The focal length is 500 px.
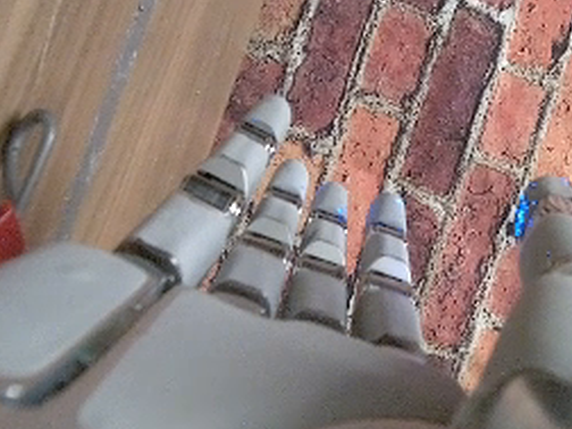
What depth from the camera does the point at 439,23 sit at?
51.9 centimetres

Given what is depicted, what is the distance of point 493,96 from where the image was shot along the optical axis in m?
0.520

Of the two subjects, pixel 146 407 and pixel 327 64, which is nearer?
pixel 146 407

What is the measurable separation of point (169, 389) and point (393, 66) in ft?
1.661

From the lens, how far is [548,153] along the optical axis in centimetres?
52.0

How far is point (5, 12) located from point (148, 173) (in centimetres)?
18.6

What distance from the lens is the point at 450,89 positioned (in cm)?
52.1

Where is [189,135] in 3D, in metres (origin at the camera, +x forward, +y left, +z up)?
(0.417, 0.072, 0.059)

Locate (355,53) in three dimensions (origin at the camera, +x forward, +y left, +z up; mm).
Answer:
(526, -77, 159)

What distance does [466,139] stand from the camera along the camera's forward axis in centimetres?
52.4

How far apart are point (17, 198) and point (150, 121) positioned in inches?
4.92

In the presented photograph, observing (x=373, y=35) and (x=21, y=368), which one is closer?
(x=21, y=368)

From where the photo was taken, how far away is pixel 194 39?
347 millimetres

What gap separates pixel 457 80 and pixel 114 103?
38.0cm

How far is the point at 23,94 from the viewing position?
193 millimetres

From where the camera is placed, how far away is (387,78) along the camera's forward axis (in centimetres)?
52.5

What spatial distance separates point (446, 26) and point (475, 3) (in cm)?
4.0

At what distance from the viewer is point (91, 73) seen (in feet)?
0.766

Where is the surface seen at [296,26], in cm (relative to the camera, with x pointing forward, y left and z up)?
(52.9, -1.5, 18.3)
